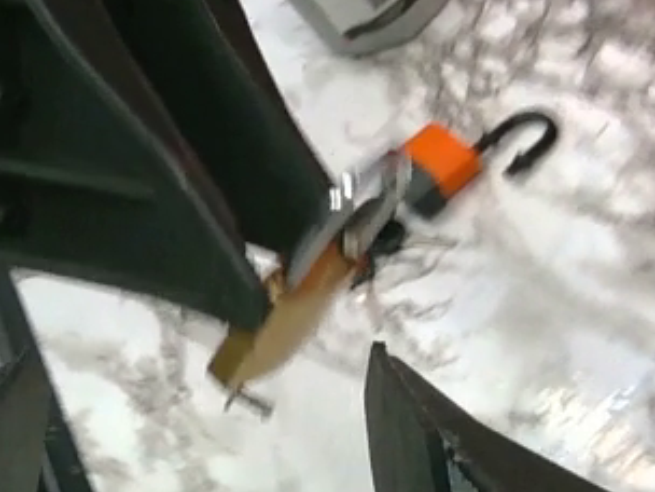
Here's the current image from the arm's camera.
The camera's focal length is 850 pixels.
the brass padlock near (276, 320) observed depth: 184 mm
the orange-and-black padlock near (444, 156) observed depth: 451 mm
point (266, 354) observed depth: 194 mm
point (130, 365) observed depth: 522 mm
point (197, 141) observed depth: 221 mm
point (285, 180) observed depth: 210 mm
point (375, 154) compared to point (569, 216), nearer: point (569, 216)
